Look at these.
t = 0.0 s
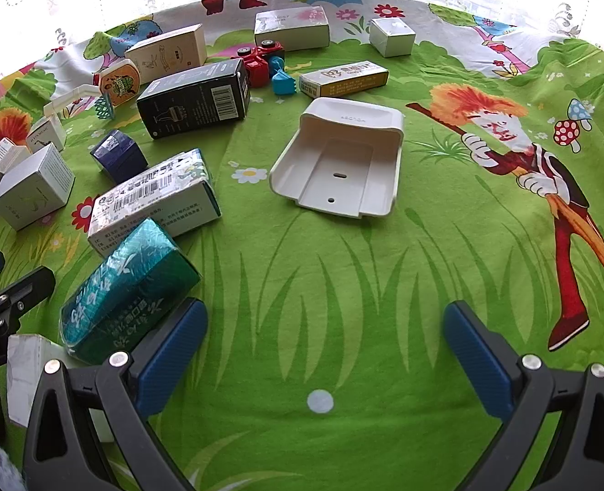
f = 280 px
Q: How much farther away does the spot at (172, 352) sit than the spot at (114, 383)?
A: about 2.5 centimeters
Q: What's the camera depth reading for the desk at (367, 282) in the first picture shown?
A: about 12.1 centimeters
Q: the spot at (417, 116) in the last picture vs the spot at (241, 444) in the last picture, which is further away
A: the spot at (417, 116) in the last picture
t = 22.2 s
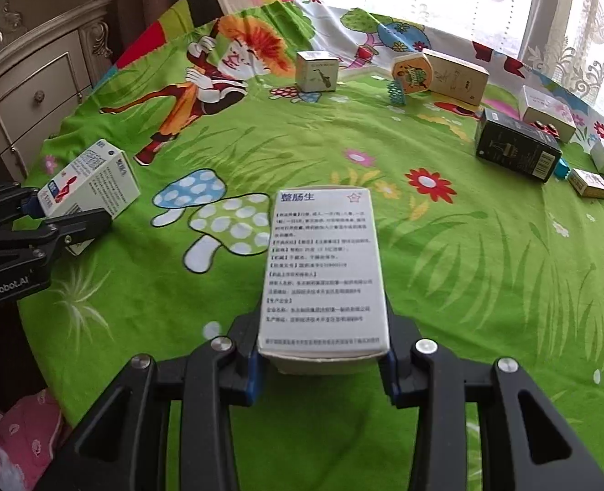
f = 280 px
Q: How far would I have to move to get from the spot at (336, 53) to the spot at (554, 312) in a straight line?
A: about 43.3 centimeters
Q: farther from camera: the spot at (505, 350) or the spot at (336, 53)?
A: the spot at (336, 53)
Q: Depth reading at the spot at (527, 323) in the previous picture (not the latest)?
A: about 10.0 centimeters
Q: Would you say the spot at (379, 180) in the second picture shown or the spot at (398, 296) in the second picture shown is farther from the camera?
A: the spot at (379, 180) in the second picture shown
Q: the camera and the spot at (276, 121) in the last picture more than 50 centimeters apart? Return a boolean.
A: false
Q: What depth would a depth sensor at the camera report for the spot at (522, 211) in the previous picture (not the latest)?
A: about 13.4 centimeters
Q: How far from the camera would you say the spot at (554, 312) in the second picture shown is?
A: about 11.8 centimeters
